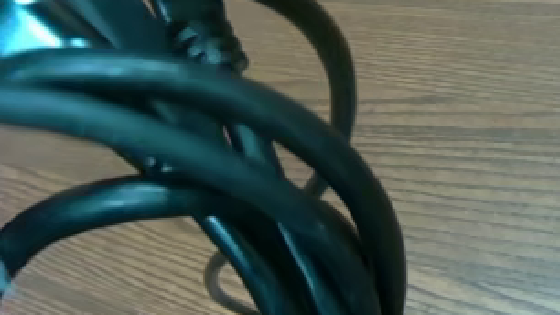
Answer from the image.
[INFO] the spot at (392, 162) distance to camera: 361 mm
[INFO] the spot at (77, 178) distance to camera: 459 mm
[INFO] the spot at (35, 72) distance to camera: 67 mm
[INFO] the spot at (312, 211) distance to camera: 75 mm
